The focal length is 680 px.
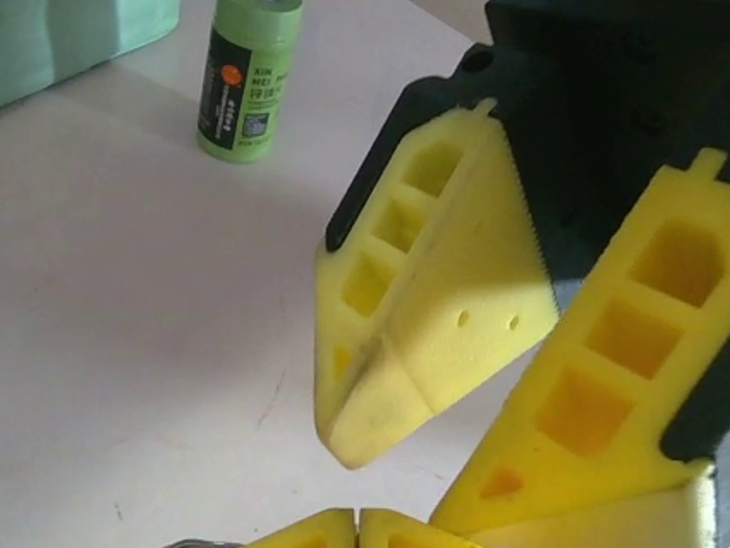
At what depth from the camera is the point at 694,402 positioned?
0.262ft

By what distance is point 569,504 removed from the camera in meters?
0.085

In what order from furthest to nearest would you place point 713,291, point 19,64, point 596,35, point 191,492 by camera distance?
point 19,64
point 191,492
point 596,35
point 713,291

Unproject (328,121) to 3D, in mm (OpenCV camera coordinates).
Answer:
(-27, -115, 513)

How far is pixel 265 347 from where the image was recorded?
0.352m

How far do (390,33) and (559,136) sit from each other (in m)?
0.557

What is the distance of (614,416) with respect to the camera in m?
0.087

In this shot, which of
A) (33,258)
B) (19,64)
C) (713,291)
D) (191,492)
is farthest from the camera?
(19,64)

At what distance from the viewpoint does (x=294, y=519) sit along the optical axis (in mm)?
294

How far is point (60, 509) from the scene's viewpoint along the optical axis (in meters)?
0.266

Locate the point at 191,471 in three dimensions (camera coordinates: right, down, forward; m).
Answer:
(-0.077, 0.087, 0.294)

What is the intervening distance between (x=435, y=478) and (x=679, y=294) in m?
0.256

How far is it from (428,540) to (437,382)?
4.8 cm

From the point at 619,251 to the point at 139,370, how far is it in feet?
0.897

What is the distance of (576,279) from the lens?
0.146 metres

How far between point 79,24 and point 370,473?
33.2 cm

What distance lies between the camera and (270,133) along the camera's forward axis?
0.447 meters

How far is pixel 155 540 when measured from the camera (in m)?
0.269

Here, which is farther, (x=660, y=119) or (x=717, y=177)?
(x=660, y=119)

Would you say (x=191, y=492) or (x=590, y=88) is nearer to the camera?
(x=590, y=88)

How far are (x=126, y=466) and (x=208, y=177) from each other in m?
0.202

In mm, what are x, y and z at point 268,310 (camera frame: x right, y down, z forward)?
(-53, 20, 370)

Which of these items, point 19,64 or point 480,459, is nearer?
point 480,459
